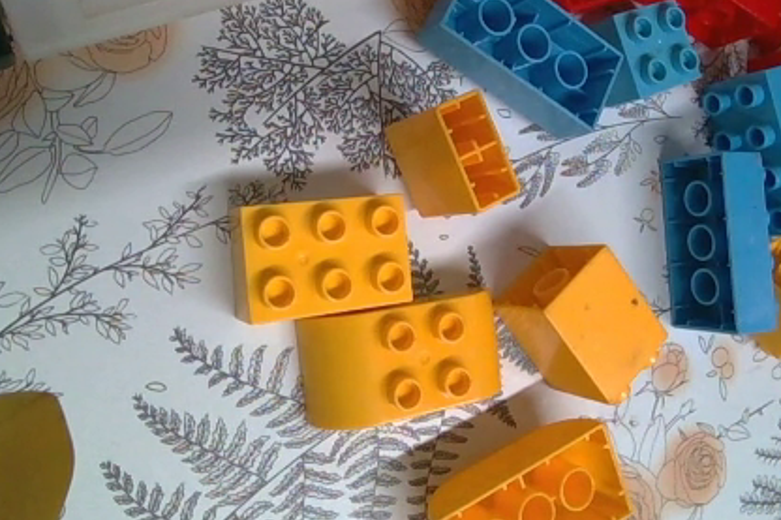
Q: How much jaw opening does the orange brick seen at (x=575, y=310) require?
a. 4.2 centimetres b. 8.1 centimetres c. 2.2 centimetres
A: a
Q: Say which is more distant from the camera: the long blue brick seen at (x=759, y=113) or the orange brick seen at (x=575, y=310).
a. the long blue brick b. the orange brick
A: a
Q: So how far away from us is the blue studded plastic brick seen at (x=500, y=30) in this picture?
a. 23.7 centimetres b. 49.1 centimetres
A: a
